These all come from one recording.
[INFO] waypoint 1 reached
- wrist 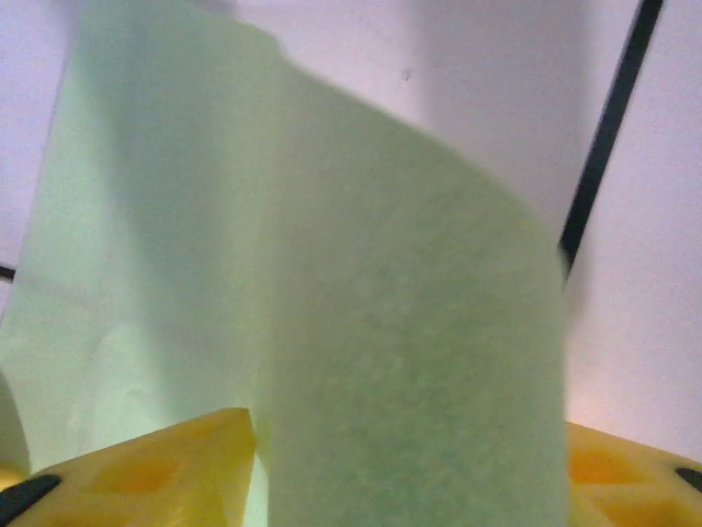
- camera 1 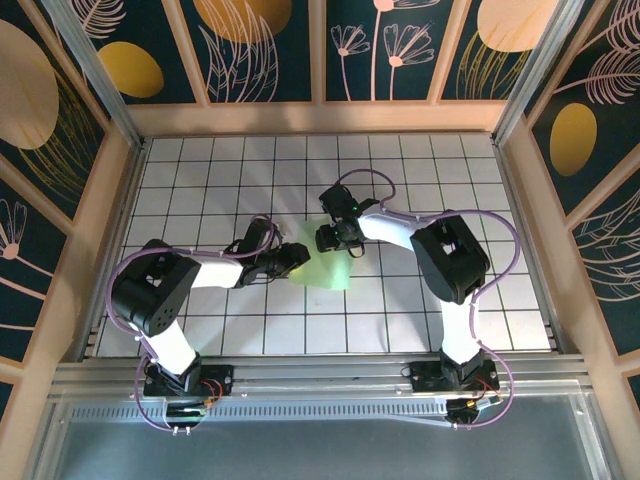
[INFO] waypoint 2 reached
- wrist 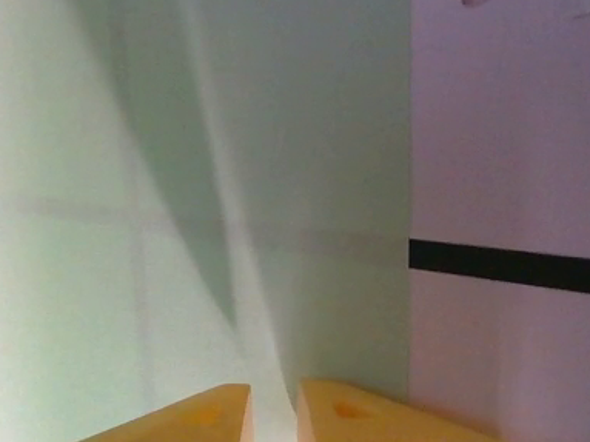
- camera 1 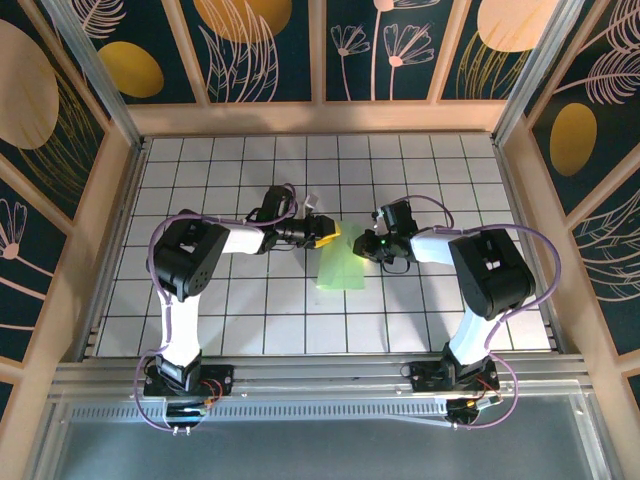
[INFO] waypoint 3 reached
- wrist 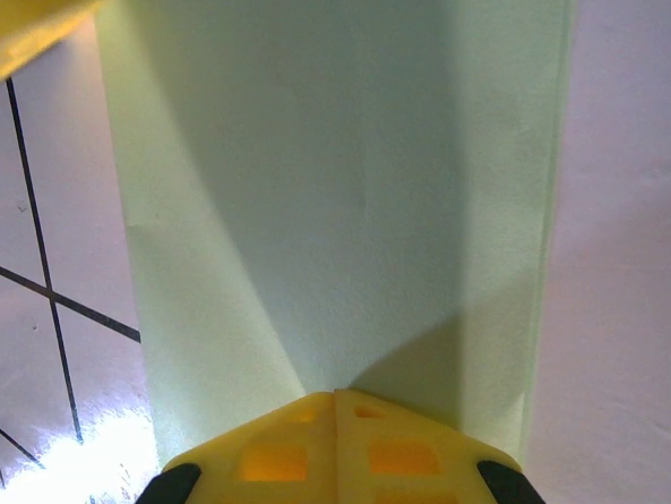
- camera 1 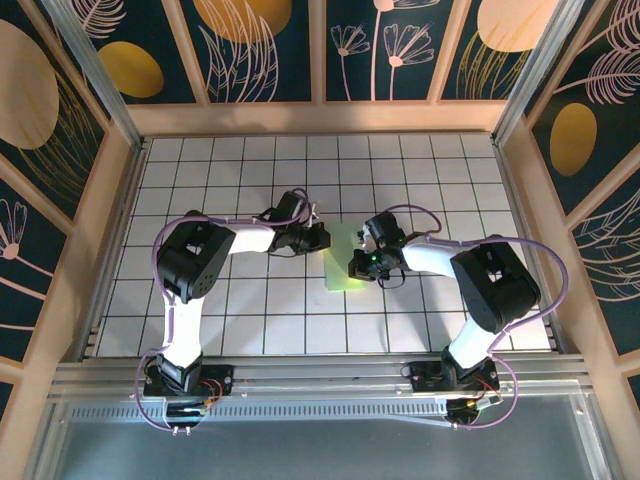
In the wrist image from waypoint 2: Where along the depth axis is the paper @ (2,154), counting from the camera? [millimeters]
approx. 135 millimetres
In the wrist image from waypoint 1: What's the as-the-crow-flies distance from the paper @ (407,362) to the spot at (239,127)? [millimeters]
approx. 62 millimetres
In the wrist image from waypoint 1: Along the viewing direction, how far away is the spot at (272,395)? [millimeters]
approx. 91 millimetres
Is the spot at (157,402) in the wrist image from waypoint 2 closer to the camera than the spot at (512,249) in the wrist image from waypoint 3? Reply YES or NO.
NO
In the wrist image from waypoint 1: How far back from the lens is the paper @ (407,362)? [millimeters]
approx. 70 millimetres
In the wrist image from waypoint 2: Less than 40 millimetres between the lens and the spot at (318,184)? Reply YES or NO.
NO
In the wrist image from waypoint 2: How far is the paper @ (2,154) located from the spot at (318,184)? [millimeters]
approx. 86 millimetres
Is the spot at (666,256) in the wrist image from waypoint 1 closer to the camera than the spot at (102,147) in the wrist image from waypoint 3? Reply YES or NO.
YES
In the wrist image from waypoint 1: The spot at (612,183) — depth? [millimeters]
approx. 81 millimetres
